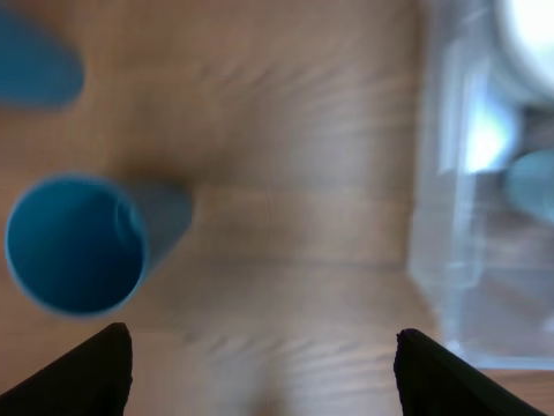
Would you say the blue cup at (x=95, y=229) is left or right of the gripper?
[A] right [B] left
[B] left
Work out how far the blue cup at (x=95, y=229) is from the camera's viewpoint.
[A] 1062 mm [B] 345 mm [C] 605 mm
[B] 345 mm
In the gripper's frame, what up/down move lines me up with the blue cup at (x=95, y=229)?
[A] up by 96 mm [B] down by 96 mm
[B] down by 96 mm
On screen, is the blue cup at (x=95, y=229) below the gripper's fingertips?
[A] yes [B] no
[B] no
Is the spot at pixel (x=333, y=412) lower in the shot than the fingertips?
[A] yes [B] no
[A] yes
